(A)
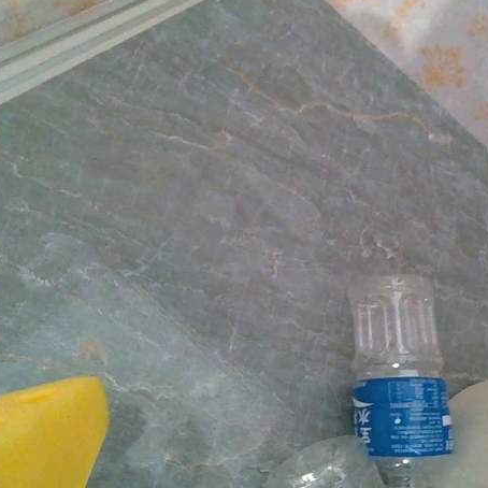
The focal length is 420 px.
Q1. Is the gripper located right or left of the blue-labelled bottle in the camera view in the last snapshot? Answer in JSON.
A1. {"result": "left"}

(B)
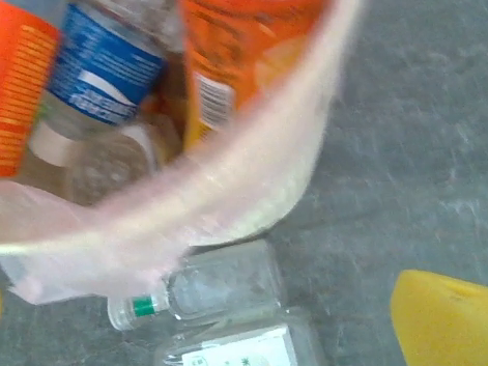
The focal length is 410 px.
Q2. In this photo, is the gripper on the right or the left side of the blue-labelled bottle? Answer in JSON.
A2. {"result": "right"}

